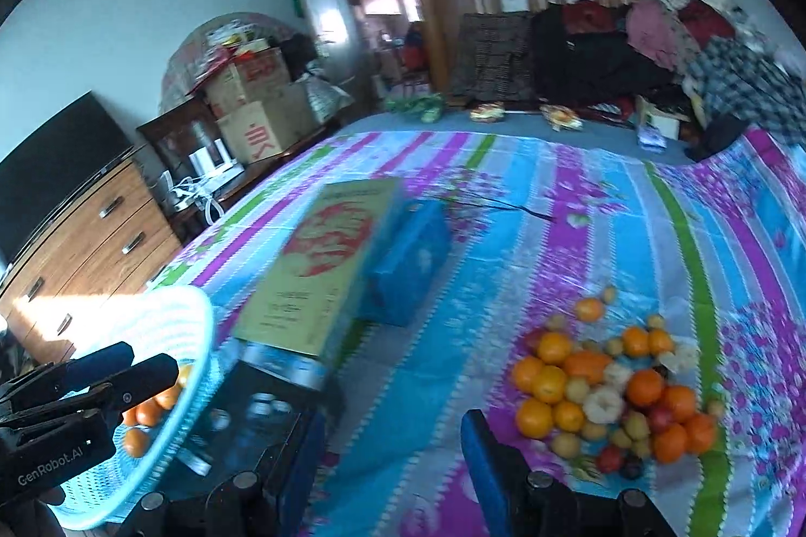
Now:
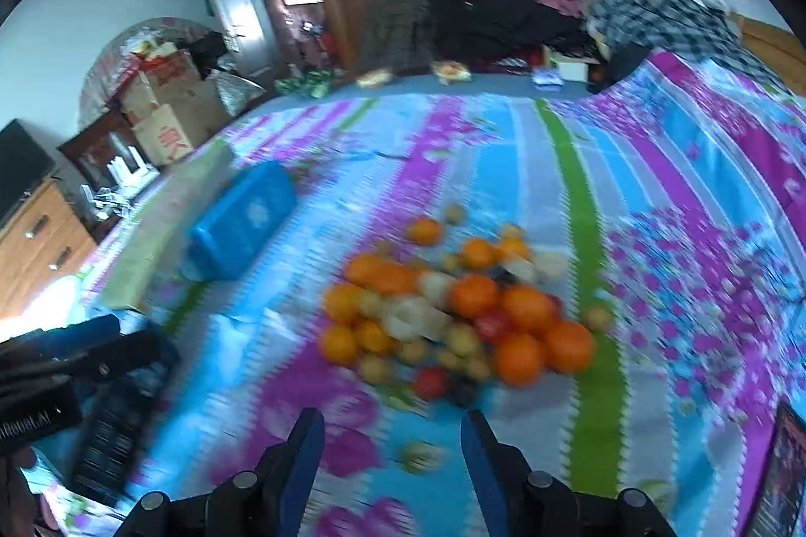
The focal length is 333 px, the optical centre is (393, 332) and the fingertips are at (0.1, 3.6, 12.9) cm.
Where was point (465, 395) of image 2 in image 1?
[635, 471]
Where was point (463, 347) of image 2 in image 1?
[638, 433]
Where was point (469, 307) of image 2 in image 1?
[644, 399]
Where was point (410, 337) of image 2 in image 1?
[603, 422]
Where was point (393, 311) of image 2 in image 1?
[594, 398]
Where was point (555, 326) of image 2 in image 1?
[694, 417]
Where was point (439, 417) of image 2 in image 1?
[614, 488]
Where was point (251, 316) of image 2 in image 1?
[434, 374]
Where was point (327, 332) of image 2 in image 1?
[518, 403]
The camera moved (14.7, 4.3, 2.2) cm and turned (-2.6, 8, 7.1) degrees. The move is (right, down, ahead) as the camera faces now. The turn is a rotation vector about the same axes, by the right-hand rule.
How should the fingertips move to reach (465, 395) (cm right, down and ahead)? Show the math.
Same point in image 1: (635, 471)
Lens distortion: too large to triangulate
Estimated depth: about 23.5 cm
Right of the camera: about 5.2 cm
Down from the camera: about 4.6 cm
Offset = (right, down, depth) - fingertips = (5.2, 4.6, 23.5) - (0.1, 3.6, 12.9) = (5.1, 1.0, 10.6) cm
Is that point where the fingertips would close? no
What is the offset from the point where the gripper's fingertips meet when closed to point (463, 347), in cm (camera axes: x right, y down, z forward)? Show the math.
Same point in image 1: (638, 433)
Lens distortion: too large to triangulate
Estimated depth: about 24.3 cm
Right of the camera = (x - centre x) * depth / focal length = (463 - 393) * 24.3 / 333 = 5.1 cm
Down from the camera = (y - centre y) * depth / focal length = (347 - 332) * 24.3 / 333 = 1.1 cm
Offset = (right, down, depth) - fingertips = (5.1, 1.1, 24.3) - (0.1, 3.6, 12.9) = (5.0, -2.5, 11.4) cm
Is that point where the fingertips would close? no
